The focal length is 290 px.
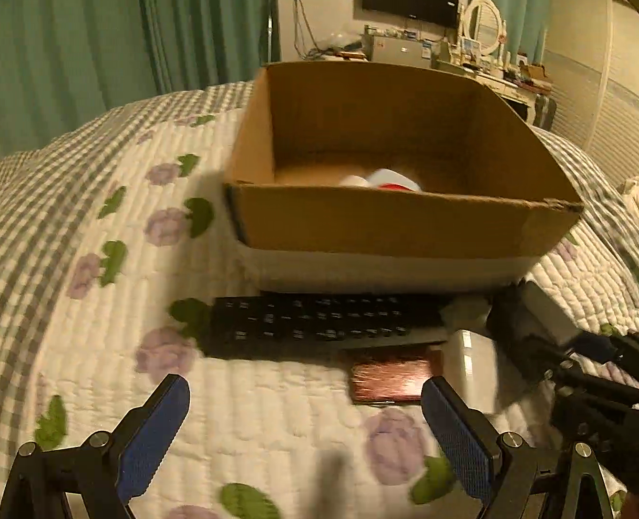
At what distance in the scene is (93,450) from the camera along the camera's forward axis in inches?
1.90

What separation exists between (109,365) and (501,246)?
248 millimetres

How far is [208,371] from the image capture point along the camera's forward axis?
14.9 cm

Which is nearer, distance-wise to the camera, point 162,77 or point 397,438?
point 397,438

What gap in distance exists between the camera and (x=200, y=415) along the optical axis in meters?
0.130

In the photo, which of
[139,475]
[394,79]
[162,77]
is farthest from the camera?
[162,77]

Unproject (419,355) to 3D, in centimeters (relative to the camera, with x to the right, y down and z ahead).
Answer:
(6.6, 6.0, 17.5)

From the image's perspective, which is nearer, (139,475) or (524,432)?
(139,475)

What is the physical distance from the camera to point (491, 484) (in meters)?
0.048

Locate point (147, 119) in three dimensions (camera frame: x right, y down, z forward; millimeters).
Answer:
(-273, -240, 381)

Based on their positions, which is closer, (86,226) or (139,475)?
(139,475)

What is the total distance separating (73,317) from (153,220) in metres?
0.110

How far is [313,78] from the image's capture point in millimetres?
237

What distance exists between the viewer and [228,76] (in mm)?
1753

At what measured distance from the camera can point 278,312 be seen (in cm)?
17.3

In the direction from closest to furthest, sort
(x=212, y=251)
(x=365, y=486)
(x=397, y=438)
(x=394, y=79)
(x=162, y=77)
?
(x=365, y=486) → (x=397, y=438) → (x=212, y=251) → (x=394, y=79) → (x=162, y=77)

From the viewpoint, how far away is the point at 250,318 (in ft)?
0.557

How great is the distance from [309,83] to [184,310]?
22.4 cm

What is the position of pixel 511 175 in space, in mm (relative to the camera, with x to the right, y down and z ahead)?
(168, -78, 210)

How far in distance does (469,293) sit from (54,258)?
0.342m

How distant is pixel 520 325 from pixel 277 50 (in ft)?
7.232

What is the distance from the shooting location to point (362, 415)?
14.8 centimetres

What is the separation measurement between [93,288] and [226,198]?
0.146m
